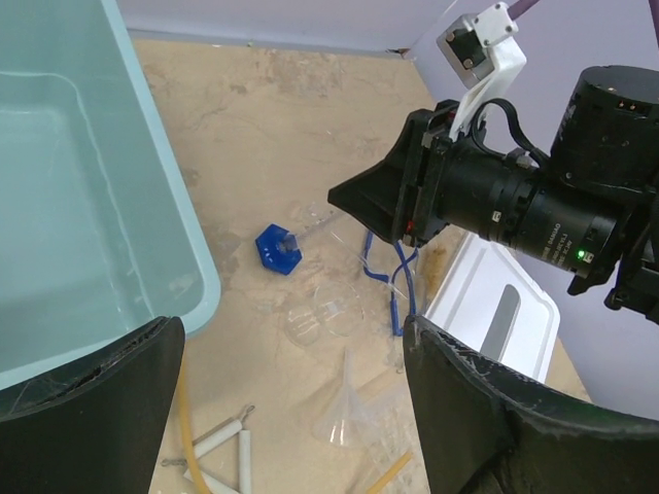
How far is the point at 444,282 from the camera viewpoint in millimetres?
611

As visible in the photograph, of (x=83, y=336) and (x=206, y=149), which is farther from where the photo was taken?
(x=206, y=149)

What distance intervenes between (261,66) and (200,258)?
40.8 cm

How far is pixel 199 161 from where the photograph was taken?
485mm

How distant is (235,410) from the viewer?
0.401 metres

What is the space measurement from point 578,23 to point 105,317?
2.362 ft

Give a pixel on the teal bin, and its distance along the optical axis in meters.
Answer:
[165, 221], 0.307 meters

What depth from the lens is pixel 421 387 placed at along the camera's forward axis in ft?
0.409

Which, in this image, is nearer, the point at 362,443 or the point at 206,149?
the point at 362,443

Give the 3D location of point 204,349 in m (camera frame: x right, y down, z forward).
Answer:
(-0.117, 0.095, 0.406)

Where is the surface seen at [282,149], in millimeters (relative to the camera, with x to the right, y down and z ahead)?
(-60, -123, 560)

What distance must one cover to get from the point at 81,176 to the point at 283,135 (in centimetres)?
25.4

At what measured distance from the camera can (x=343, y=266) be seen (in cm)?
53.9

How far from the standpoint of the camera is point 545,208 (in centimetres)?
27.1

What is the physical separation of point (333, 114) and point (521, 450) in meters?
0.616

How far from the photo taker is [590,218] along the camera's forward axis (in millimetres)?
260

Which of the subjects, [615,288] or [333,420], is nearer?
[615,288]

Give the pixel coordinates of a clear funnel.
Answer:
(345, 407)

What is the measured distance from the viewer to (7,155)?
0.373 meters
